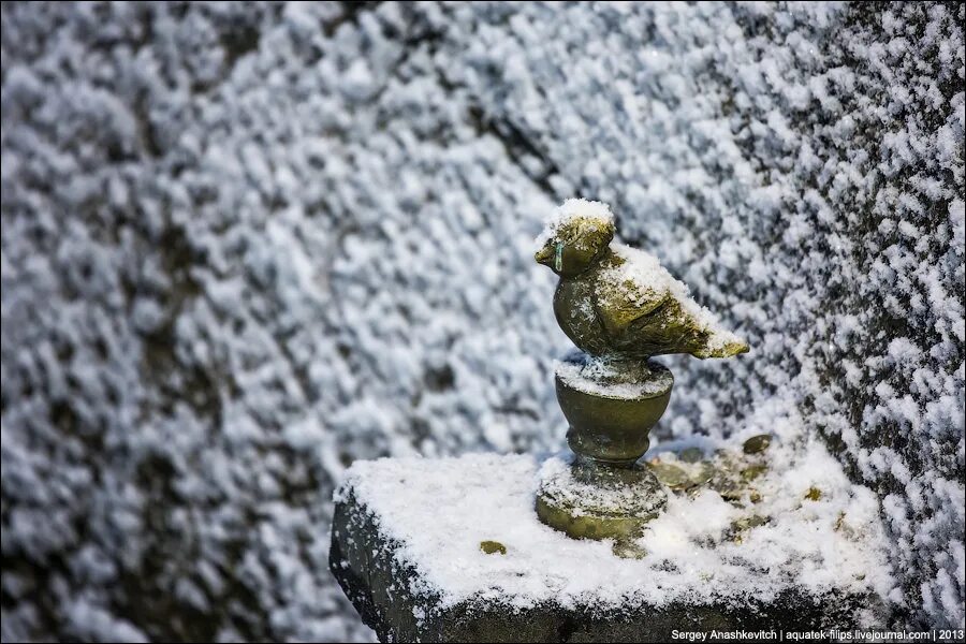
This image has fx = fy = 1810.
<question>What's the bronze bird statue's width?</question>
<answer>5.1 centimeters</answer>
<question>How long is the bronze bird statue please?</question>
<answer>9.8 centimeters</answer>
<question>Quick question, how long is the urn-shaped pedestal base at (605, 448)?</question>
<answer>8.1 centimeters</answer>
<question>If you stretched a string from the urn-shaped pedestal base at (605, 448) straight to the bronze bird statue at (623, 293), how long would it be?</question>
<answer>7.5 centimeters</answer>
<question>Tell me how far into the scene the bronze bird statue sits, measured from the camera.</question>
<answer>79.0 centimeters</answer>
